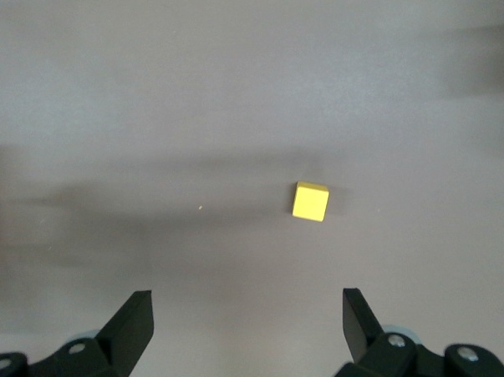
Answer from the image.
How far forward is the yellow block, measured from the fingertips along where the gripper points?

35.4cm

